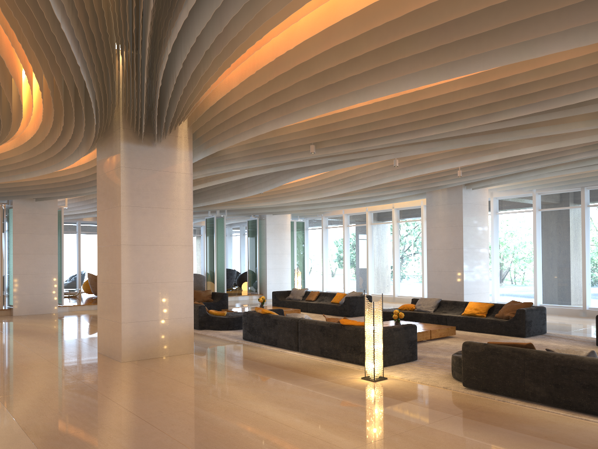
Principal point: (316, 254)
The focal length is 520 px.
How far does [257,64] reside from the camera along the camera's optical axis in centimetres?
630

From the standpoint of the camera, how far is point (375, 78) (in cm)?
586

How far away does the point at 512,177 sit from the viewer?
1253cm

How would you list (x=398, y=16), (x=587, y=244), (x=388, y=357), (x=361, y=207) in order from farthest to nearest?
1. (x=361, y=207)
2. (x=587, y=244)
3. (x=388, y=357)
4. (x=398, y=16)

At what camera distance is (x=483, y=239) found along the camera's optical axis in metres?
14.7

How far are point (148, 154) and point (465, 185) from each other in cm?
882

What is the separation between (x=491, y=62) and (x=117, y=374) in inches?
246

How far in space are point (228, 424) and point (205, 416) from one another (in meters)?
0.39

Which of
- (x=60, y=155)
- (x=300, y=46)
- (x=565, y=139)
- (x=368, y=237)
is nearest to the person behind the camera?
(x=300, y=46)

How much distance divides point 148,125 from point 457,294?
367 inches

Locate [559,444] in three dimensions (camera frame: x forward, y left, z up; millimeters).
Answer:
(4448, -2085, -1631)

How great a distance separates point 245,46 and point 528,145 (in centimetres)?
580

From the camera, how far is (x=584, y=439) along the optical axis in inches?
180

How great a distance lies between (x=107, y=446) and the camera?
4.51 m

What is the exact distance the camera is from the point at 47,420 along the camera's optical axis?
5278mm

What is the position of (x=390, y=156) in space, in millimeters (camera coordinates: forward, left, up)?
(9810, -1391, 1844)

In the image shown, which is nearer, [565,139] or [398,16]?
[398,16]

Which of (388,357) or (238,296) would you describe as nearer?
(388,357)

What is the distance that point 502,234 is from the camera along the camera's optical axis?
16.1 m

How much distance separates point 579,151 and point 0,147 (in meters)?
11.7

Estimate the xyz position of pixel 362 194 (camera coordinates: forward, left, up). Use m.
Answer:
(15.85, -1.41, 1.82)

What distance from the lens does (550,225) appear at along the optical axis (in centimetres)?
1495

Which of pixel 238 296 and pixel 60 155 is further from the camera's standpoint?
pixel 238 296
